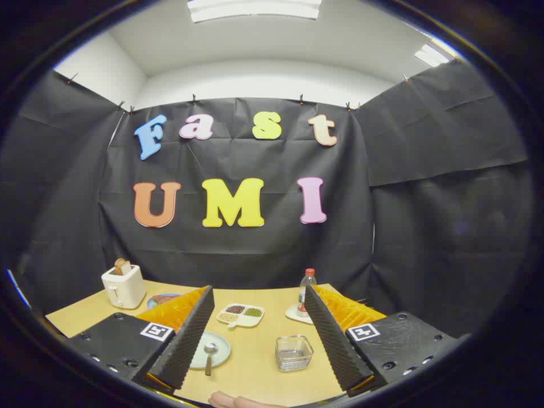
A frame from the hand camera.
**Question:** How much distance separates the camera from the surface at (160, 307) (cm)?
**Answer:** Around 8.2 centimetres

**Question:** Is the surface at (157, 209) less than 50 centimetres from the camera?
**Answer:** No

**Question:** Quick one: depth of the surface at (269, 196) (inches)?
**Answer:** Around 42.9 inches

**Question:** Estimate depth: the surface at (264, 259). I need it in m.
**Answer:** Around 1.012 metres

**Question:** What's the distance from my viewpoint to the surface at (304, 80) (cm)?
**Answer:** Around 129.0 centimetres

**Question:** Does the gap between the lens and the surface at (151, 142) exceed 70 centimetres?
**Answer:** Yes

